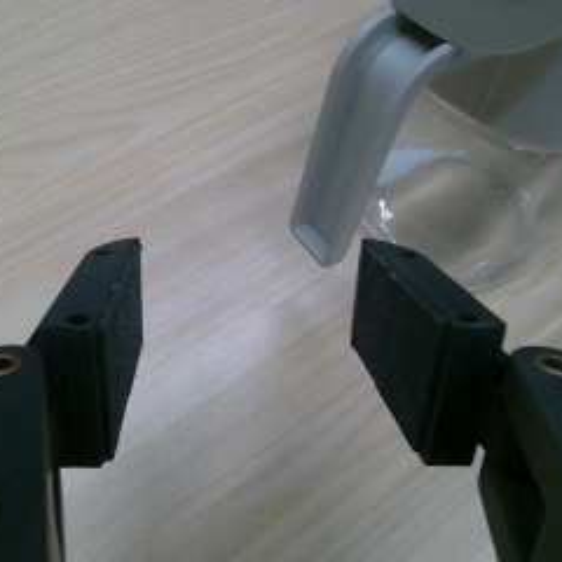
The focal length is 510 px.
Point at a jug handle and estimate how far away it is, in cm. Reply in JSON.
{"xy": [392, 59], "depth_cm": 12.1}
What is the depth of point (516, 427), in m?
0.069
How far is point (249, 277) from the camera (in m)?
0.189
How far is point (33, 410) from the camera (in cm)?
6.4
